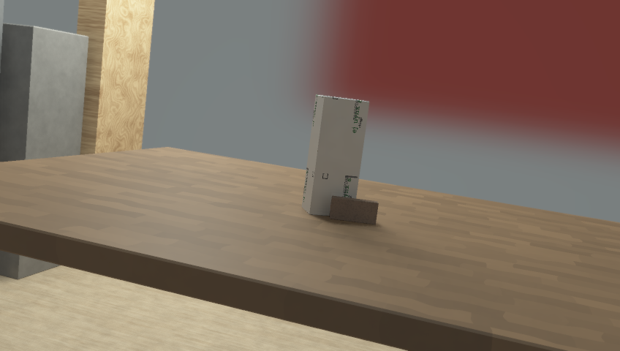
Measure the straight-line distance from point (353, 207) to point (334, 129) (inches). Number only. 4
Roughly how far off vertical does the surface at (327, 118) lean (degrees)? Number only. 0
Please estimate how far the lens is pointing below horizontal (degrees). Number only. 8
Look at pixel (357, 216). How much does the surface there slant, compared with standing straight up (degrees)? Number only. 0
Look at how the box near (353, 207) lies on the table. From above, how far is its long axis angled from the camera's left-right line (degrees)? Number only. 0
